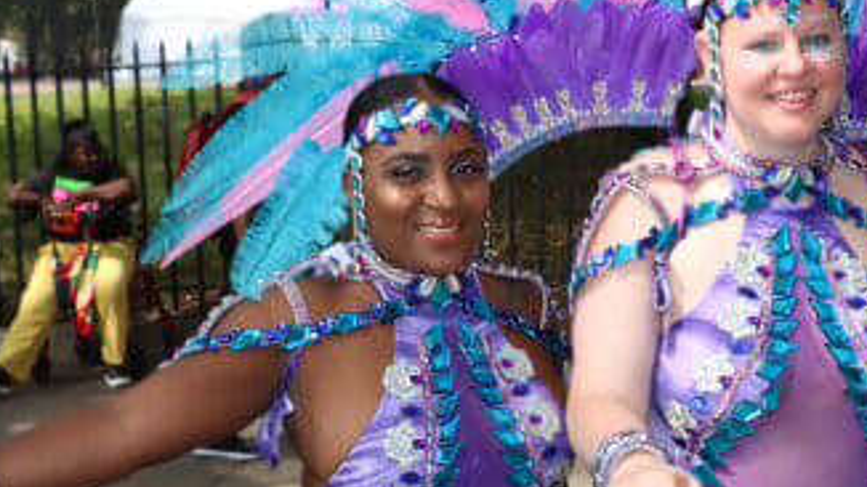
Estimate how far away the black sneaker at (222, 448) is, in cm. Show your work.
Edge pixels: (190, 452), (260, 452)
Actual size across the line of sight: about 31.0 cm
Apparent size = 260 - 190 = 70 px
Focal length: about 1630 px
Distance from the camera = focal length * actual size / apparent size = 1630 * 31.0 / 70 = 721.9 cm
